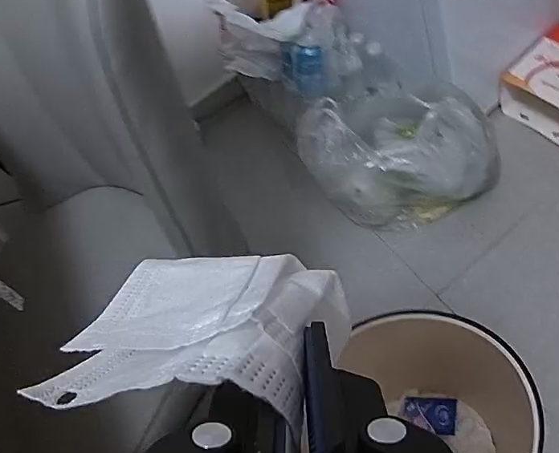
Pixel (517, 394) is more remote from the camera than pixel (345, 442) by 12.5 inches.
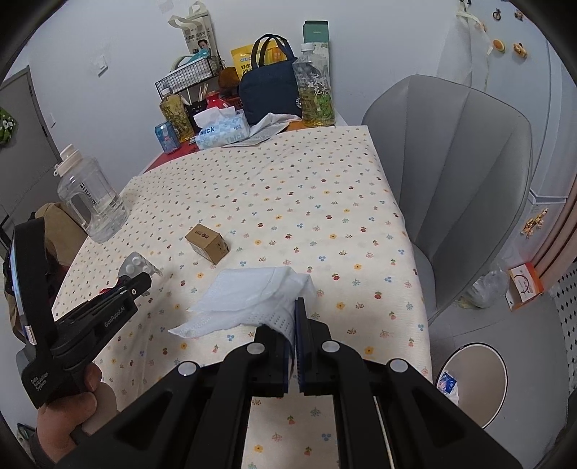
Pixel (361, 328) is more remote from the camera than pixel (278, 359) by 4.0 inches.
